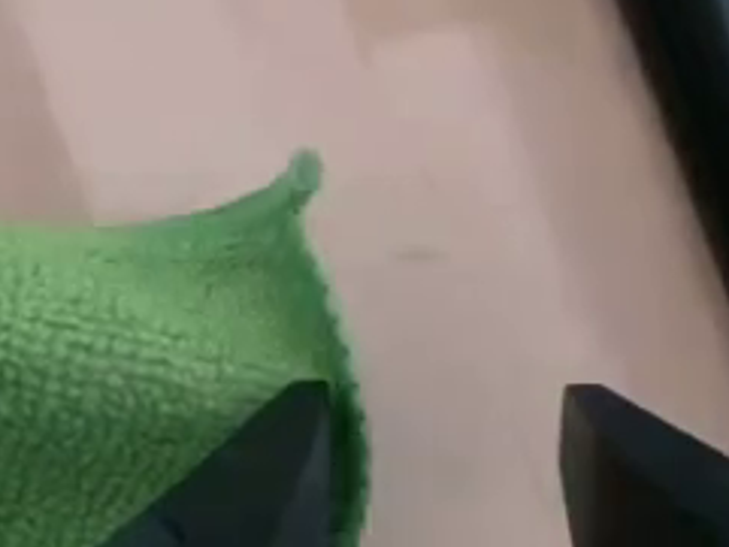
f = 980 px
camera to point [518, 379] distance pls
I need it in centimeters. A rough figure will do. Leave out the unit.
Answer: 15
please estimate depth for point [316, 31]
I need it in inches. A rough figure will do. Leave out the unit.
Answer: 6
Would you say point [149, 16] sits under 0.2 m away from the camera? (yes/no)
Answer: yes
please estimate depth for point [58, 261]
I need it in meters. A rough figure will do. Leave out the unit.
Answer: 0.11
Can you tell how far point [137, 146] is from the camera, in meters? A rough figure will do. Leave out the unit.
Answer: 0.13
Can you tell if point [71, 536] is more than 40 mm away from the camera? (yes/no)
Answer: yes
